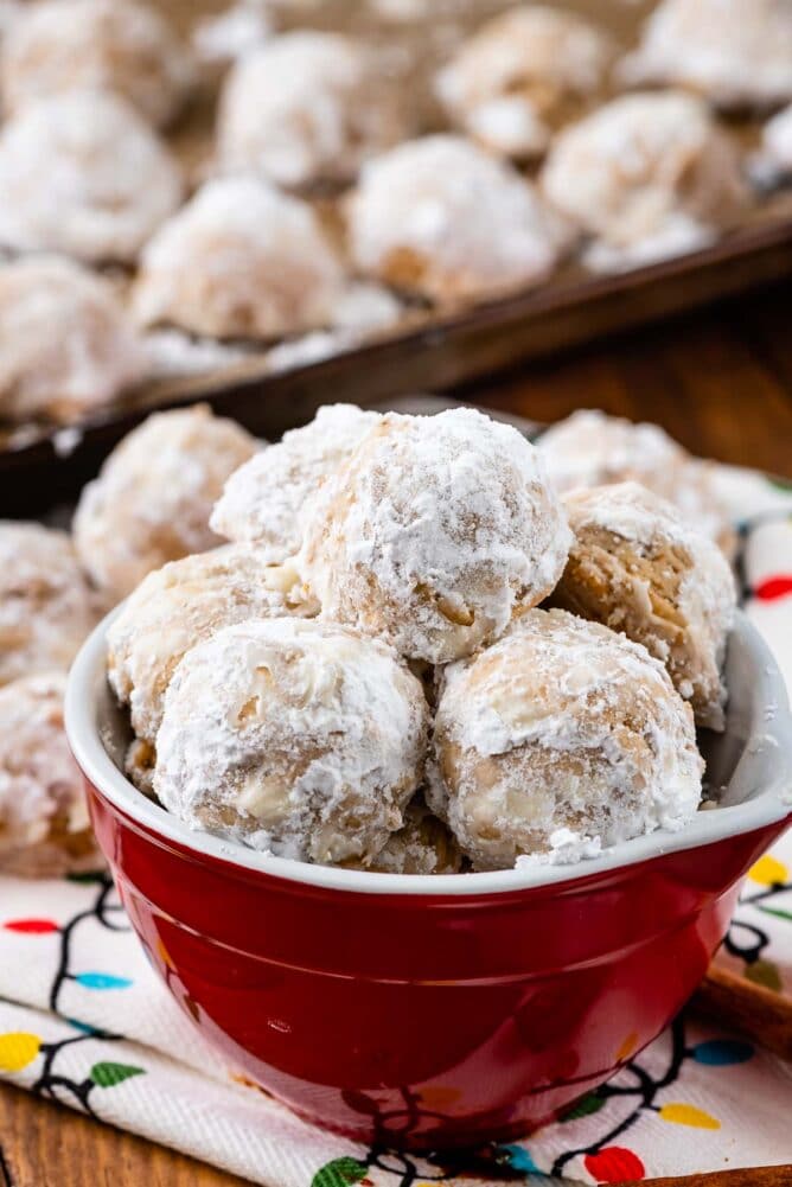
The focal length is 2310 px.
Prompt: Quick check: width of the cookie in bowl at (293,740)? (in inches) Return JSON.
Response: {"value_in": 1.5}

